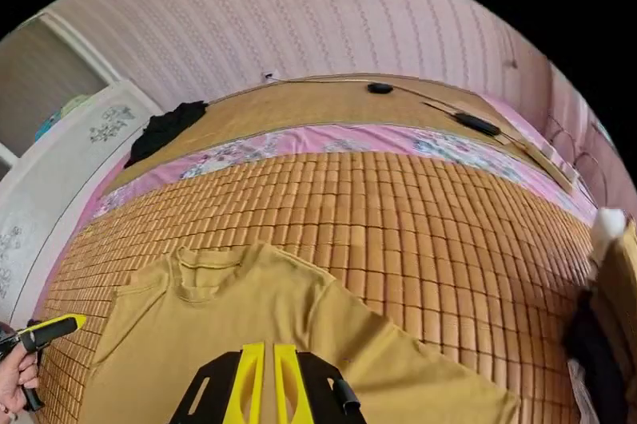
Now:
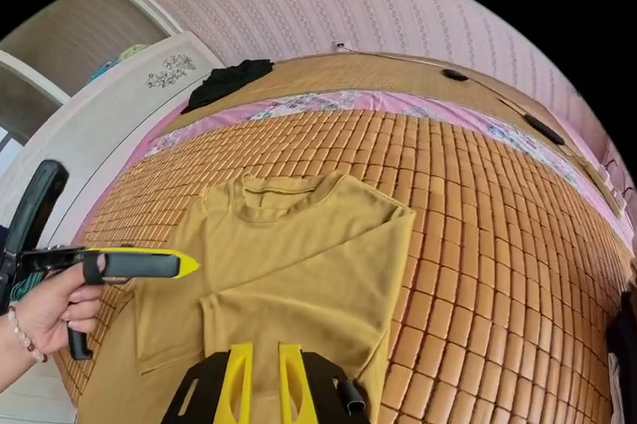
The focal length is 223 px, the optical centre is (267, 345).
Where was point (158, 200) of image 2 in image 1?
[108, 273]
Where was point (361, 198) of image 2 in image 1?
[282, 268]
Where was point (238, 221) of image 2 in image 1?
[178, 301]
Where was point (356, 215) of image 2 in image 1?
[279, 288]
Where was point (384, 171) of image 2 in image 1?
[305, 230]
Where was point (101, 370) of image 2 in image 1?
out of view
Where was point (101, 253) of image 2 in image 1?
moved
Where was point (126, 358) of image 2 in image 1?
out of view
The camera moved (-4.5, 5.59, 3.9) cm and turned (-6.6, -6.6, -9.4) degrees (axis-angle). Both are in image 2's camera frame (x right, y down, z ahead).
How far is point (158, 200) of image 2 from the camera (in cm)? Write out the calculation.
Same point in image 1: (108, 273)
Lens distortion: too large to triangulate
Depth by eye ≈ 43.6 cm
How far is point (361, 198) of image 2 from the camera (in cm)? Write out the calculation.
Same point in image 1: (282, 268)
Lens distortion: too large to triangulate
Depth by eye ≈ 22.8 cm
